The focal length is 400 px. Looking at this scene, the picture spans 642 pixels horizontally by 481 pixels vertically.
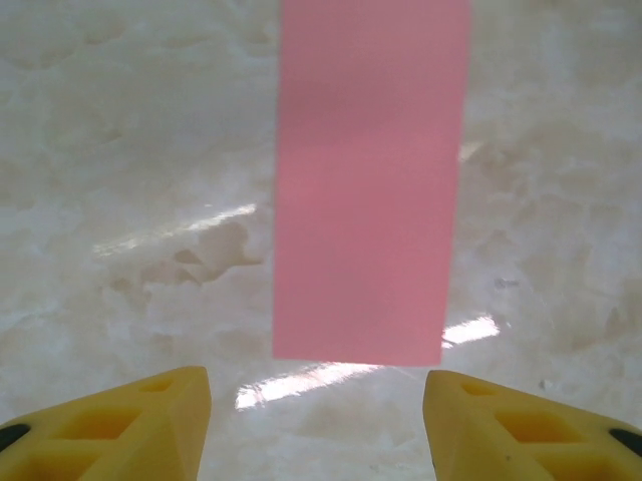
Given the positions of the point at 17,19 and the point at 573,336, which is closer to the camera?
the point at 17,19

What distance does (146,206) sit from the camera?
199mm

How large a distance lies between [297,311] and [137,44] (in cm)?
15.5

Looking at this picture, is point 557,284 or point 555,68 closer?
point 555,68

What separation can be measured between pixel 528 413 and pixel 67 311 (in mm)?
215

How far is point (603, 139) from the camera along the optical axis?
0.217 m

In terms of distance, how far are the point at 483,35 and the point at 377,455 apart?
0.243 m

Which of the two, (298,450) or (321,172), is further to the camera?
(298,450)

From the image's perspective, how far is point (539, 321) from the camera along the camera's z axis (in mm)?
232

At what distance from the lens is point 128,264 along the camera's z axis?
0.203 meters

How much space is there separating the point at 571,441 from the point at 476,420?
0.56 inches

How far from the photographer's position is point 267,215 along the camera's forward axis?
0.206 m

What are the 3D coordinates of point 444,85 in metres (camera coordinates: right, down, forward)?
(0.068, -0.082, 0.204)

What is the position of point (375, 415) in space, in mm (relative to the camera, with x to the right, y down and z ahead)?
(36, 101, 232)

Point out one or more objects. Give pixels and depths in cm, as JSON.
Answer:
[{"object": "sheet", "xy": [370, 180], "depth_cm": 20.8}]

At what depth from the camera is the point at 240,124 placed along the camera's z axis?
197 millimetres

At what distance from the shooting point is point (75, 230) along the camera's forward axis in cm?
19.8

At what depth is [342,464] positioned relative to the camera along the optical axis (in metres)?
0.235
